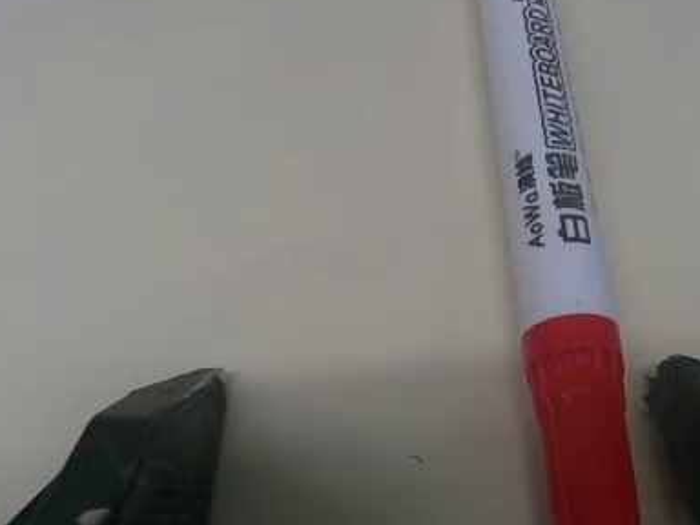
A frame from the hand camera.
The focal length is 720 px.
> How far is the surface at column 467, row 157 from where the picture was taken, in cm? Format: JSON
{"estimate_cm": 12.6}
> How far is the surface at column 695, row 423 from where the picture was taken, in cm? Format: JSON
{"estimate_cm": 8.5}
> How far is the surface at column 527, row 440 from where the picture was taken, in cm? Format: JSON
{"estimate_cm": 9.9}
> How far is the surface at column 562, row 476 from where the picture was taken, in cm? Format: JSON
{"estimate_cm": 8.9}
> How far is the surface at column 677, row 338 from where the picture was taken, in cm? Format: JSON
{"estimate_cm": 10.6}
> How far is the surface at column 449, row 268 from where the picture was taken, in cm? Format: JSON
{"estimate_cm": 11.5}
